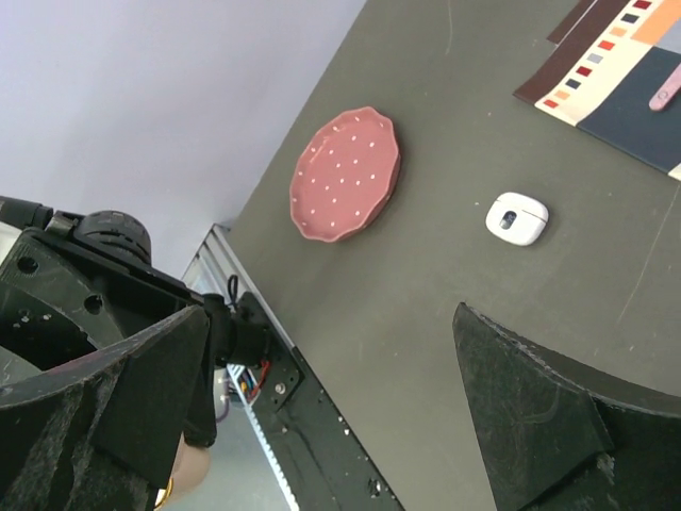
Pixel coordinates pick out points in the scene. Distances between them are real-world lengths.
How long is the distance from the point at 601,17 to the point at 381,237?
0.32m

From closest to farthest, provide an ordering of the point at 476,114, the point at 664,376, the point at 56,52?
the point at 664,376 → the point at 476,114 → the point at 56,52

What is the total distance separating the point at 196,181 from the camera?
75.3 cm

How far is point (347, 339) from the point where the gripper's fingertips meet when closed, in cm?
37.6

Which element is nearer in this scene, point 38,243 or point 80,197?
point 38,243

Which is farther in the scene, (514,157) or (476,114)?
(476,114)

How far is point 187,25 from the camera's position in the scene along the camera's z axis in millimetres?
615

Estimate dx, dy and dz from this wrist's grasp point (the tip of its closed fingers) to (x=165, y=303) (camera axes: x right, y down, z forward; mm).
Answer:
(-90, 4, 73)

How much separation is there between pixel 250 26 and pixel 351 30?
16.5 centimetres

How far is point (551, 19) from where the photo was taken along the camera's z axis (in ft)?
1.45

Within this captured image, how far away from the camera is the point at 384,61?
0.61 meters

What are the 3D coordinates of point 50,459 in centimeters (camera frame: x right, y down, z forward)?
(-4.7, 3.3, 6.7)

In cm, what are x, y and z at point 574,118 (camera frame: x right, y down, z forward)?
(22.2, -13.3, 39.3)

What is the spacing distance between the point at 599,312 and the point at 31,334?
39.1 centimetres

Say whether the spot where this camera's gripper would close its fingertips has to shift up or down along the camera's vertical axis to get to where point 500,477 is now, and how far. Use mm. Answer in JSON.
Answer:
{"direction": "down", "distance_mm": 37}

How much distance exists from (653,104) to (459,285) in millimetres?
228

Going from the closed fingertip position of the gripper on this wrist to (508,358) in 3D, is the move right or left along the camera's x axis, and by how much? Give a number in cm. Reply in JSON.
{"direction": "right", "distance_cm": 4.6}

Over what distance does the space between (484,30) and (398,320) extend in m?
0.36

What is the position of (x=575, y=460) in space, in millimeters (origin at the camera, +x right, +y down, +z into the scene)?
(43, 37, 75)

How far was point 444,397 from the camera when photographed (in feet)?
1.35

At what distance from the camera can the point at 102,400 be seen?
3.24 inches

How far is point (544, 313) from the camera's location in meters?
0.37

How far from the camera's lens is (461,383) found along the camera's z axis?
0.40 metres

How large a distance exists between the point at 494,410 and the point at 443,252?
0.35 meters

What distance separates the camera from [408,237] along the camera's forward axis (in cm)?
49.4

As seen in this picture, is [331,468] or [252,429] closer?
[331,468]

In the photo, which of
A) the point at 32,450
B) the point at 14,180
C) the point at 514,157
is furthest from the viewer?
the point at 14,180
